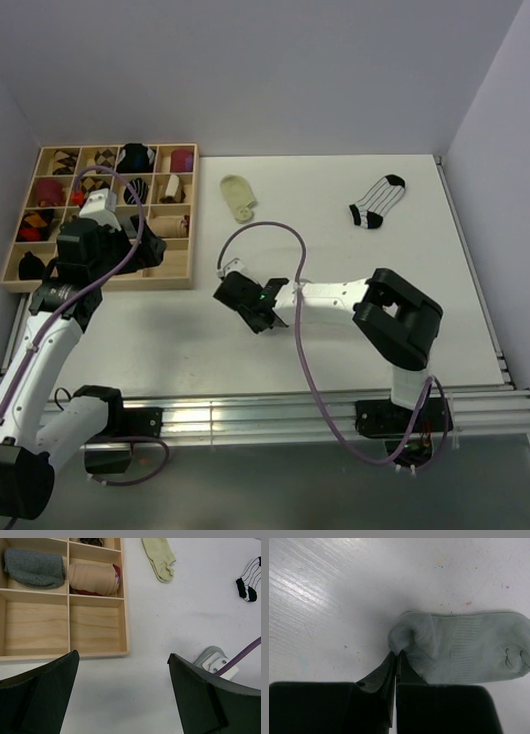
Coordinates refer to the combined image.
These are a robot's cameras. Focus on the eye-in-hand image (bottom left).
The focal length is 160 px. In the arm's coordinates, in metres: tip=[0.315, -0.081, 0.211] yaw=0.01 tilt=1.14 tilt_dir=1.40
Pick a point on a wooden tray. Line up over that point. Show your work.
Wooden tray: at (125, 611)
Going straight down, the gripper lands at: (92, 665)
Gap right in the picture ≈ 0.053 m
Gap up in the picture ≈ 0.107 m
Picture right, in the arm's axes = (cos(yaw), sin(yaw)) = (cos(0.01), sin(0.01)) = (1.000, 0.010)
Picture up, in the arm's axes = (-sin(yaw), cos(yaw)) = (-0.010, 1.000)
Move = gap right × picture right + gap up × picture up = 0.053 × (1.000, 0.010) + 0.107 × (-0.010, 1.000) = (0.052, 0.108) m
Target = tip + move = (0.315, -0.081) + (0.052, 0.108) = (0.367, 0.027) m
Distance to move = √(0.052² + 0.108²) = 0.120 m
Lined up before the move (within 0.02 m)? 0.120 ≥ 0.02, so no
